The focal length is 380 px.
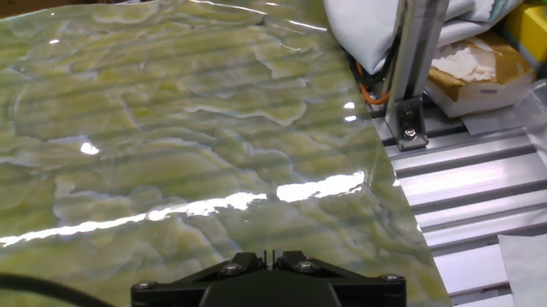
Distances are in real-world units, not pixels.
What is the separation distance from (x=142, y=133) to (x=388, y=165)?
0.27 m

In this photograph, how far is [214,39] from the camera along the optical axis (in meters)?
0.53

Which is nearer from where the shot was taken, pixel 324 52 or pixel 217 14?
pixel 324 52

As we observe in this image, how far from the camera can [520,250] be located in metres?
0.32

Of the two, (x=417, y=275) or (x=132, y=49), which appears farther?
(x=132, y=49)

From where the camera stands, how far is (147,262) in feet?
1.11

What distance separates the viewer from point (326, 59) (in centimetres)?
48.4

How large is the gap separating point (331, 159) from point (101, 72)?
1.054ft

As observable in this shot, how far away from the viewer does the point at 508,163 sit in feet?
1.22

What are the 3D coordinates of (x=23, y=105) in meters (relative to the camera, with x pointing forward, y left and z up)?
(0.474, 0.309, 0.055)

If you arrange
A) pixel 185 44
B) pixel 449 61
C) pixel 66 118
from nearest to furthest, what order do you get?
pixel 449 61 < pixel 66 118 < pixel 185 44

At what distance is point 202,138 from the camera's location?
41.9 cm

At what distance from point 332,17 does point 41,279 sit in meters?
0.42

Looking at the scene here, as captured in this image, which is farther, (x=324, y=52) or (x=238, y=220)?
(x=324, y=52)

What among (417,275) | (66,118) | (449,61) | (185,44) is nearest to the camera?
(417,275)

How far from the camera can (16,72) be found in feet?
1.69

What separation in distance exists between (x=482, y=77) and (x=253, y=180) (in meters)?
0.25

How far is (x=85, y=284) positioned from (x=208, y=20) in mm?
379

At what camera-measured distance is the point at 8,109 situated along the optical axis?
1.547 feet

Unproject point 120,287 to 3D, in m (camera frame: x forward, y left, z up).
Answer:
(0.326, 0.130, -0.116)

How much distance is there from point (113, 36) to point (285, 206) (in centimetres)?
37.0

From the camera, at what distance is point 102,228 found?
36.1cm

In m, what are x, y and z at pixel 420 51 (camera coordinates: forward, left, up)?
(0.336, -0.126, 0.086)
